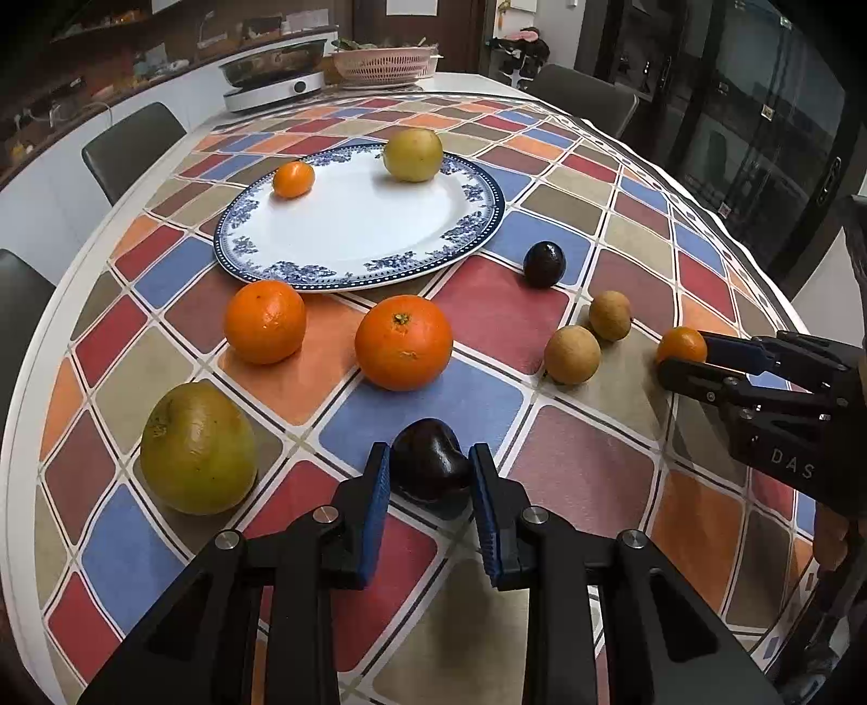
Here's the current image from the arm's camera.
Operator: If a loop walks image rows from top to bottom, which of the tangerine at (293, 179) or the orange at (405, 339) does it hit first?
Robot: the tangerine
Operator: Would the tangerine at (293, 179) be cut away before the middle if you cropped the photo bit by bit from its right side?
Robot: no
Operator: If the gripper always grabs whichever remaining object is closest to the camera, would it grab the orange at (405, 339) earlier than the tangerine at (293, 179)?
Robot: yes
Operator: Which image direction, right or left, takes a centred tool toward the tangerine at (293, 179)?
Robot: left
